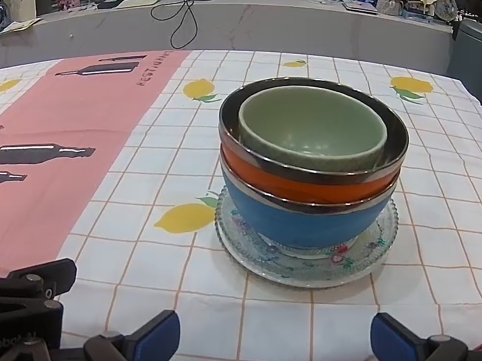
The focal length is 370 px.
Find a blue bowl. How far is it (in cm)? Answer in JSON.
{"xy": [296, 220], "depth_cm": 22.4}
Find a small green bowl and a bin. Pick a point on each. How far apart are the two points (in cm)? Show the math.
Small green bowl: pixel (311, 135), depth: about 24.7 cm
Bin: pixel (474, 48), depth: about 125.4 cm
Difference across the image: about 108.3 cm
Depth difference = 125.4 - 24.7 = 100.7 cm
Straight-line distance = sqrt(difference across the image^2 + depth difference^2) = sqrt(108.3^2 + 100.7^2) = 147.9 cm
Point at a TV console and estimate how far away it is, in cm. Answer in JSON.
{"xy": [233, 13], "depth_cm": 141.4}
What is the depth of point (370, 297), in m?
0.273
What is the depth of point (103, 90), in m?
0.514
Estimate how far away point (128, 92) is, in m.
0.508
